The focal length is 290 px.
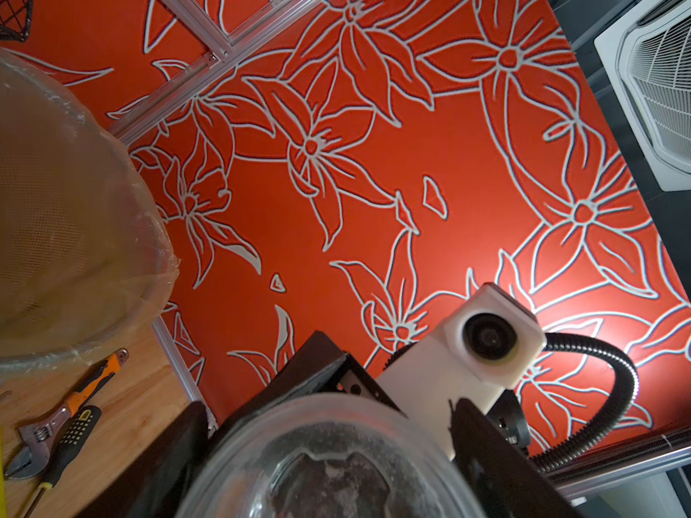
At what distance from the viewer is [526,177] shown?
0.563 metres

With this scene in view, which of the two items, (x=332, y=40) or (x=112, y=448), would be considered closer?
(x=112, y=448)

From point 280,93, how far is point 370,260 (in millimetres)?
376

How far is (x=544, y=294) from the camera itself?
1.917 ft

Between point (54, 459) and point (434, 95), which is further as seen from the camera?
point (434, 95)

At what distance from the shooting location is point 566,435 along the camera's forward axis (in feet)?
2.028

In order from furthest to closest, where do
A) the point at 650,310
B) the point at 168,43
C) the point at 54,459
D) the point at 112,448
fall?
1. the point at 650,310
2. the point at 168,43
3. the point at 112,448
4. the point at 54,459

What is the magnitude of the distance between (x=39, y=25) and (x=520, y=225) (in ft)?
2.679

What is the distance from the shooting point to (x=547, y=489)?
0.214ft

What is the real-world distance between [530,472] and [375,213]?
550mm

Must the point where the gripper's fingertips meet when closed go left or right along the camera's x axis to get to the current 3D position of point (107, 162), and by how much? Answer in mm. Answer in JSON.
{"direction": "left", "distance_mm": 238}

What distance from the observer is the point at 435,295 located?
0.609 meters

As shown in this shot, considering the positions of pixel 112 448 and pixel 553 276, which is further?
pixel 553 276

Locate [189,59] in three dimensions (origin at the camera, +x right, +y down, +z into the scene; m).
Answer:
(-0.317, -0.379, 0.560)

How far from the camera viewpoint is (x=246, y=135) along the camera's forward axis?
611mm

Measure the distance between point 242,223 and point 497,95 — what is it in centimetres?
56.1

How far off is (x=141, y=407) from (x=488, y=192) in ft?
2.421

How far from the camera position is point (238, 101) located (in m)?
0.603

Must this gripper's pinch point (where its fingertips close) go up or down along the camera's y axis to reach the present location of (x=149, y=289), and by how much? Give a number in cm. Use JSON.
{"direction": "up", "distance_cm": 2.1}

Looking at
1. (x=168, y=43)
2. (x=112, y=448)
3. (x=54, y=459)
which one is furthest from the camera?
(x=168, y=43)

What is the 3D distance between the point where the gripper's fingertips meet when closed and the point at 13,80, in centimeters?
37.1

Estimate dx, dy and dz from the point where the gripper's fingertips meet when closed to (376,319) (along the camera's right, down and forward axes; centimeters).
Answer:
(7.0, 7.3, 53.3)

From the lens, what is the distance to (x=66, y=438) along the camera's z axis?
1.228 ft

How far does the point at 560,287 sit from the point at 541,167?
0.214 meters

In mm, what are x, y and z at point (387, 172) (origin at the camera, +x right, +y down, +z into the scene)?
(83, -164, 590)

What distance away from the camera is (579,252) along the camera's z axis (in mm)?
568

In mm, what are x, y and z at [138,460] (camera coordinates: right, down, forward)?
(-50, 45, 68)
